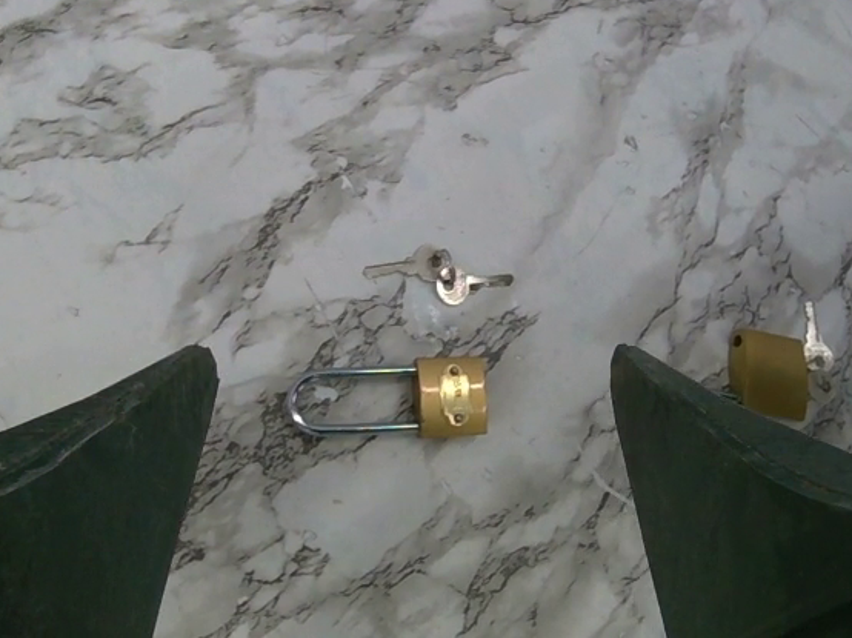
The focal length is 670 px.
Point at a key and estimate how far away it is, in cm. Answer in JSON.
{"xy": [429, 265], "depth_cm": 27.3}
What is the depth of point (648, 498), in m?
0.124
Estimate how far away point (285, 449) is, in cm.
24.0
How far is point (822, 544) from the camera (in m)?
0.068
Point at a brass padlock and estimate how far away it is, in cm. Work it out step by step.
Location: (448, 375)
Edge pixels: (286, 397), (486, 397)
Size in pixels = 486 - 286 = 200 px
True size: about 7.4 cm
Distance from the camera = focal length * true size / size in pixels = 670 * 7.4 / 200 = 24.8 cm
